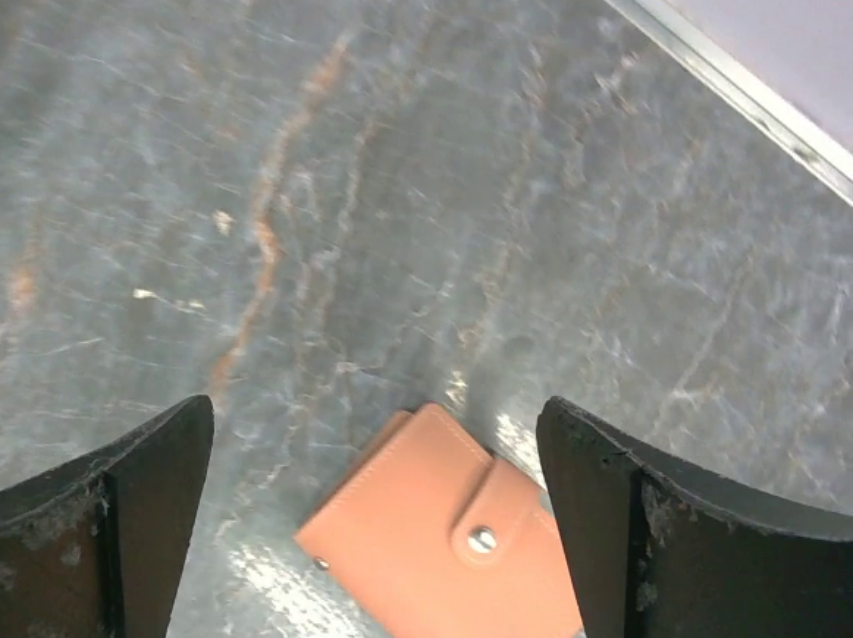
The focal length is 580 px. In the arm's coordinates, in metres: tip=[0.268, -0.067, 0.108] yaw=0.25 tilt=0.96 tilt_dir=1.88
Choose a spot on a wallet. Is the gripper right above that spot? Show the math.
Wallet: at (436, 533)
Spot straight below the gripper: (391, 402)
Gap right in the picture ≈ 0.018 m
Gap up in the picture ≈ -0.051 m
Picture right, in the arm's axes = (cos(yaw), sin(yaw)) = (cos(0.25), sin(0.25)) = (0.969, 0.247)
Picture up, in the arm's axes = (-sin(yaw), cos(yaw)) = (-0.247, 0.969)
Move = gap right · picture right + gap up · picture up = 0.018 · (0.969, 0.247) + (-0.051) · (-0.247, 0.969) = (0.030, -0.045) m
New position = tip + move = (0.268, -0.067) + (0.030, -0.045) = (0.298, -0.112) m
Distance to move = √(0.030² + (-0.045)²) = 0.054 m
Lined up (within 0.02 m)? 0.054 ≥ 0.02, so no
